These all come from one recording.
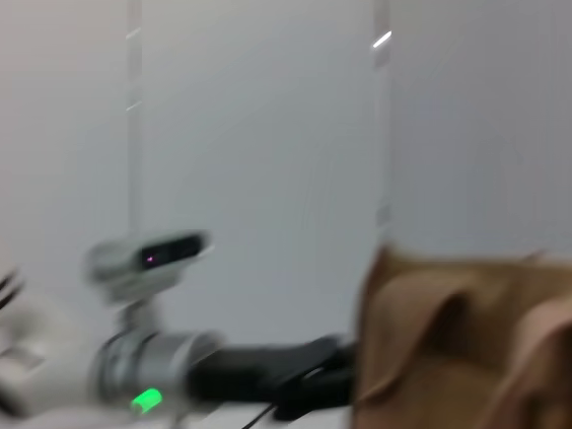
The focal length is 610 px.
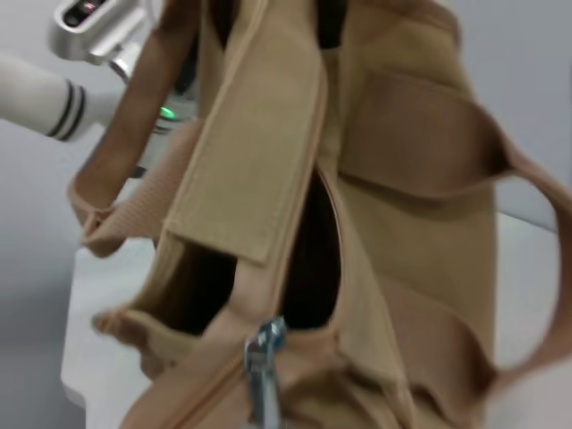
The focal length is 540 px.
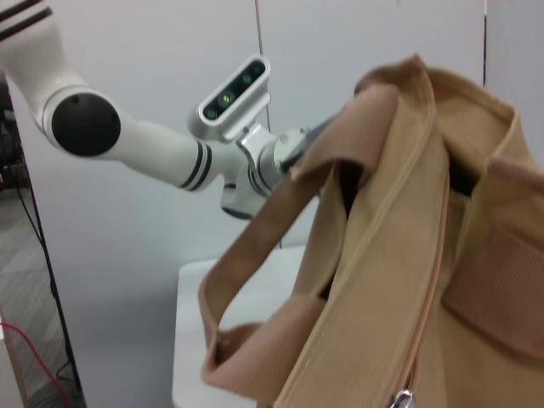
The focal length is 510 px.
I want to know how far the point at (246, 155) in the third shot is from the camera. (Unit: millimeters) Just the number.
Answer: 501
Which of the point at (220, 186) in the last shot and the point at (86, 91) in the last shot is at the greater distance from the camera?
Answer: point at (220, 186) in the last shot
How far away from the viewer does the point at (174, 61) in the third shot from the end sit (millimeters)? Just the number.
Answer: 861
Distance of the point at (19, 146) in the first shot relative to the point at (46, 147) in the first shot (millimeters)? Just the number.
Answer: 32
